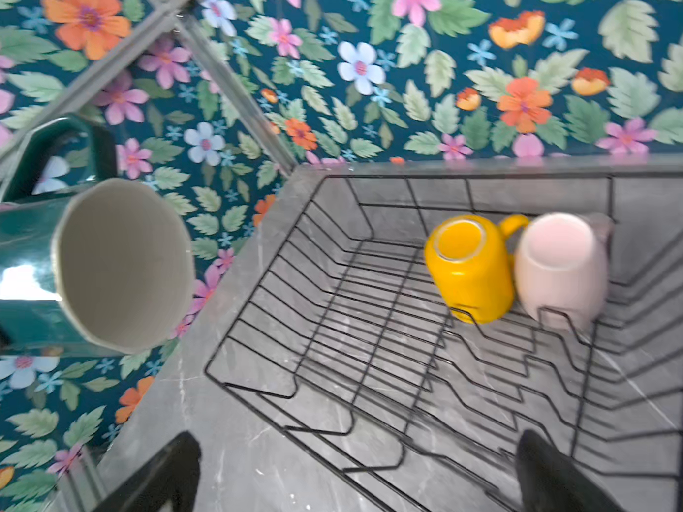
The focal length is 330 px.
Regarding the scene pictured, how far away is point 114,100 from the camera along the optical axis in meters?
0.642

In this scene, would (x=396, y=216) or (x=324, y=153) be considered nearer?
(x=396, y=216)

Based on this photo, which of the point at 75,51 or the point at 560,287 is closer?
the point at 560,287

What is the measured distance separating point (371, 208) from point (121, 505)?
0.587m

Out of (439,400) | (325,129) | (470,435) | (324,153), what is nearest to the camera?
(470,435)

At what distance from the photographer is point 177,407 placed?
1.961ft

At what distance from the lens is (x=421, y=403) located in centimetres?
39.0

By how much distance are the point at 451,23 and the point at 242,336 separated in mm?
568

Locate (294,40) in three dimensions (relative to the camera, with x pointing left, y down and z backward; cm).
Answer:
(8.0, -35.9, -59.3)

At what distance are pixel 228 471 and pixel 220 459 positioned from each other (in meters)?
0.027

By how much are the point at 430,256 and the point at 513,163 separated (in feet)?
1.010

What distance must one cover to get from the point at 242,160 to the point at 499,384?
2.422ft

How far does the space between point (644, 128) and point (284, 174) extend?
29.80 inches

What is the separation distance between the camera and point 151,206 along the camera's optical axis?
0.186 metres

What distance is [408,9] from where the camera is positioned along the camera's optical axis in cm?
45.5

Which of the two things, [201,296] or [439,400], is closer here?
[439,400]

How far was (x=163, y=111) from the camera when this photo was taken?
70.3 cm

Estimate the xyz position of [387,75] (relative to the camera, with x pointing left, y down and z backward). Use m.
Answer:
(-0.079, -0.284, -0.555)

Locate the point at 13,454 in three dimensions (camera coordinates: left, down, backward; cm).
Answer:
(57.4, 32.7, -60.5)

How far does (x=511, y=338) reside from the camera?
376 millimetres

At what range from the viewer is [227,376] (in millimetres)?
577

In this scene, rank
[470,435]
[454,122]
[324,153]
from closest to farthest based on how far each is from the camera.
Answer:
1. [470,435]
2. [454,122]
3. [324,153]

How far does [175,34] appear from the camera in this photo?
695 millimetres
